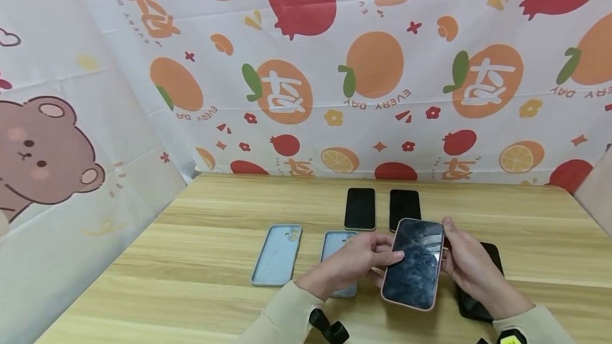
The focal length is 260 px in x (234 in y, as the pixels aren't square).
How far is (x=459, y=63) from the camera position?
0.451 metres

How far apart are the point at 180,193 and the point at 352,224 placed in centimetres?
50.6

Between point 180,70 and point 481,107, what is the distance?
0.635 m

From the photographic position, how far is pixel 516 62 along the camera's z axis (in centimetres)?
44.2

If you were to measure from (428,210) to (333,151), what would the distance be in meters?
0.278

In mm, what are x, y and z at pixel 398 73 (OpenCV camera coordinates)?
(178, -210, 482)

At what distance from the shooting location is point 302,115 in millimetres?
593

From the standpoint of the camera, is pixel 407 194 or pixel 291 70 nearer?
pixel 291 70

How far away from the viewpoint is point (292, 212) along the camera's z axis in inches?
24.58

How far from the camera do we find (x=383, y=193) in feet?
2.112

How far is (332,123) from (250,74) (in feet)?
0.664

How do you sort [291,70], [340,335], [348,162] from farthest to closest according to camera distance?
[348,162], [291,70], [340,335]

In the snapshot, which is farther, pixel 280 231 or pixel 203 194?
pixel 203 194

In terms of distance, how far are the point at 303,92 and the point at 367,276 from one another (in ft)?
1.355

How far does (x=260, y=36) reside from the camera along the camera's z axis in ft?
1.628

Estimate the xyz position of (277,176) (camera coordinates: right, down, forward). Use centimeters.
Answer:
(-7.9, 1.5, 76.1)

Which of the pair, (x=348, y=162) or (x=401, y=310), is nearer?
(x=401, y=310)

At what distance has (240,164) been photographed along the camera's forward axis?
0.765 metres

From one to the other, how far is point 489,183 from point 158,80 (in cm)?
85.3

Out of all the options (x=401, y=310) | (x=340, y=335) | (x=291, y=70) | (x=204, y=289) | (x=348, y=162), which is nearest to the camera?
(x=340, y=335)

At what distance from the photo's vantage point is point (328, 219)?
590mm

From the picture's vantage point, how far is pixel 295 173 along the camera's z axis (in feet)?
2.442

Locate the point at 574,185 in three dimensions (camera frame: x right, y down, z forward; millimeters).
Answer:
(691, 37, 587)
